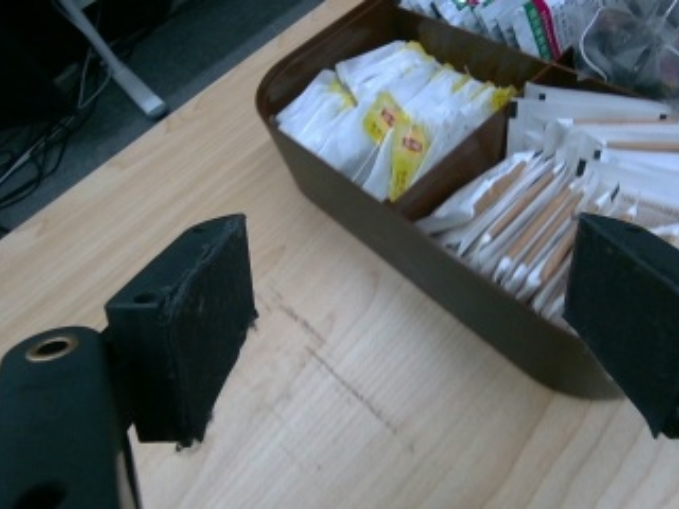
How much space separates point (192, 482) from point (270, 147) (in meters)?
0.218

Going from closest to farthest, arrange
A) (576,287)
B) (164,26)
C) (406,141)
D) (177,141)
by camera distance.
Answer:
(576,287), (406,141), (177,141), (164,26)

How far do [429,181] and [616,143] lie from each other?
8.4 cm

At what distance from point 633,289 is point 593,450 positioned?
0.133 m

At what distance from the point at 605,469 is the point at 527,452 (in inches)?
1.19

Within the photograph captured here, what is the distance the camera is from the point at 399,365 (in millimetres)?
223

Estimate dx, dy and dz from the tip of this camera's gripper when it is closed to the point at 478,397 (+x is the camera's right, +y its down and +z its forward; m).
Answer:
(0.043, 0.063, 0.094)

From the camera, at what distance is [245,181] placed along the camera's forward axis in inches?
12.79

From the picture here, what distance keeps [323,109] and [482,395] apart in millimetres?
188

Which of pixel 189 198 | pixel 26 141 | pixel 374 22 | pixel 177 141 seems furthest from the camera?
pixel 26 141

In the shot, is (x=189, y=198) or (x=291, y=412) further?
(x=189, y=198)

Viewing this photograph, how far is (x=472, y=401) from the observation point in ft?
0.668

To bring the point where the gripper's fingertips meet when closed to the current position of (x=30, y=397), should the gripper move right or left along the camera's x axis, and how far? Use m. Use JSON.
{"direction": "left", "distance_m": 0.058}

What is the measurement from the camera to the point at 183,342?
75mm

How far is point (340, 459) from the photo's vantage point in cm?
20.8

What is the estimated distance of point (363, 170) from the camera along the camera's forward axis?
243 millimetres

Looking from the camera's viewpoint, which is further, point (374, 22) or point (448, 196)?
point (374, 22)

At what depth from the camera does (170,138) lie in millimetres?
376

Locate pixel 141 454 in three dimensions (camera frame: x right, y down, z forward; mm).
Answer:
(-98, 100, 237)

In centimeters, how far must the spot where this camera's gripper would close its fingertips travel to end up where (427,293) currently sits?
12.8

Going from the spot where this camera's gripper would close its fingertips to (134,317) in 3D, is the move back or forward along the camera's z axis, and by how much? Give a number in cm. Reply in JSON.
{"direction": "back", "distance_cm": 3.9}

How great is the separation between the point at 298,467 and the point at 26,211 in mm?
1647

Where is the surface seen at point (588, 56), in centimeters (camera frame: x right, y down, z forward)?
(12.1, -9.7, 21.3)

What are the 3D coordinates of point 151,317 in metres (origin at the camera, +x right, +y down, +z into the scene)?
(-0.028, 0.009, 0.071)

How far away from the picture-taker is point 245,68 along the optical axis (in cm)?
40.4

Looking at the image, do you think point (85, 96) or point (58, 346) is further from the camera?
point (85, 96)

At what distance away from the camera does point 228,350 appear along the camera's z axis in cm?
9.3
